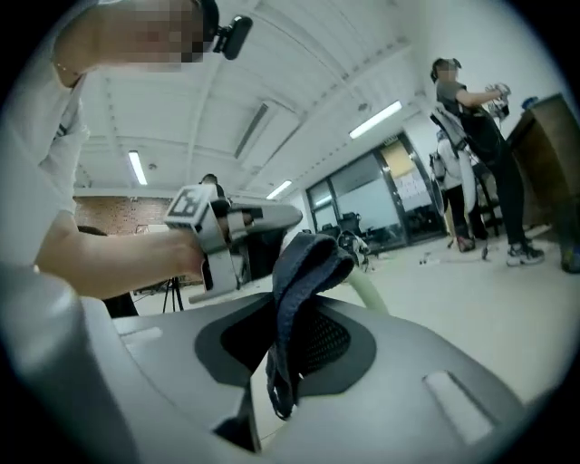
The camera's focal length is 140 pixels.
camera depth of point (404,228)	2.57 metres
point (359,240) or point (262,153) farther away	point (262,153)
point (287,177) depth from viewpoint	4.23 metres
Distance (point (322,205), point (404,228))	2.46 metres
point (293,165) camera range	3.70 metres
